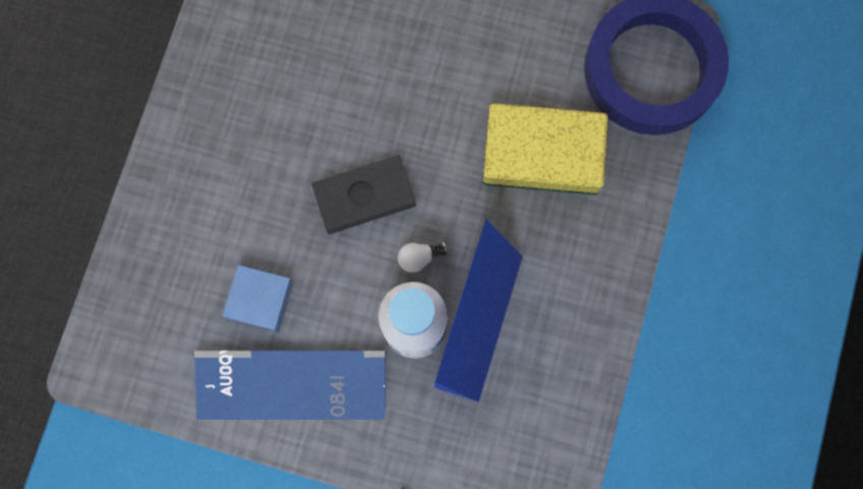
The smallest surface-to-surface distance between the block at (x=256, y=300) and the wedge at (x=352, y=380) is 15 mm.
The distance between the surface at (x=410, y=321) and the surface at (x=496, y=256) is 93 mm.
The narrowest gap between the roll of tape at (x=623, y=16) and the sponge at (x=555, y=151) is 8 mm.
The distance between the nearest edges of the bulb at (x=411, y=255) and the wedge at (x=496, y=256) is 21 mm.
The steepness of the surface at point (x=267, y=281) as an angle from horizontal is 0 degrees.
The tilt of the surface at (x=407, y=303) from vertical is 90 degrees.
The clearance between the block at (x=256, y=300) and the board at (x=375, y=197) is 45 mm.
